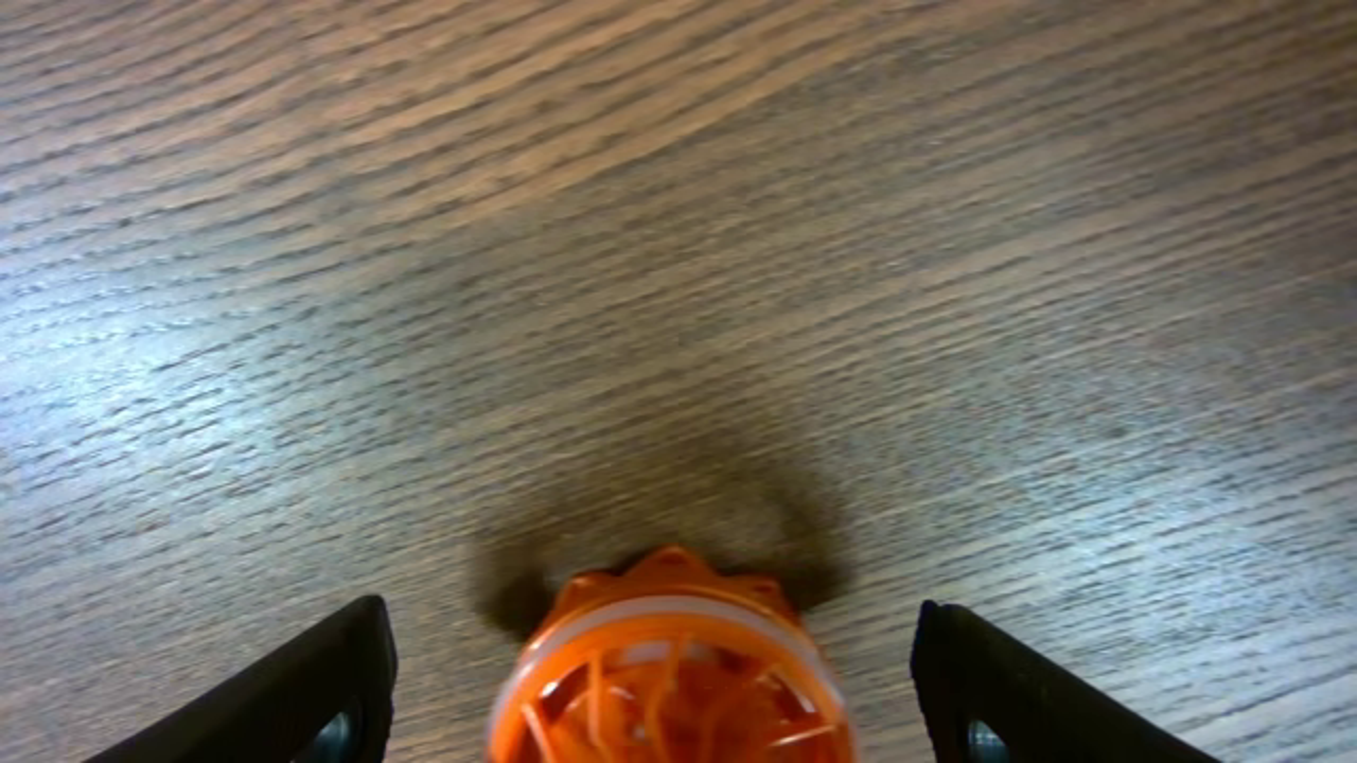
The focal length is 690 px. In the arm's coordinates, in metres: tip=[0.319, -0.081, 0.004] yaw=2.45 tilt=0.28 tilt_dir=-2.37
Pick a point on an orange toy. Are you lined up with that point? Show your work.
Orange toy: at (671, 675)
Spot straight below the gripper: (670, 631)
Error right in the picture ≈ 0.000 m
Error up in the picture ≈ -0.001 m
Picture right, in the arm's axes = (cos(yaw), sin(yaw)) = (cos(2.45), sin(2.45)) = (-0.770, 0.638)
Picture up, in the arm's axes = (-sin(yaw), cos(yaw)) = (-0.638, -0.770)
Move = error right * picture right + error up * picture up = 0.000 * (-0.770, 0.638) + (-0.001) * (-0.638, -0.770) = (0.001, 0.001) m
Target = tip + move = (0.319, -0.081) + (0.001, 0.001) = (0.320, -0.080) m
Length of the move = sqrt(0.001^2 + 0.001^2) = 0.001 m
Lined up (within 0.02 m)? 0.001 < 0.02, so yes
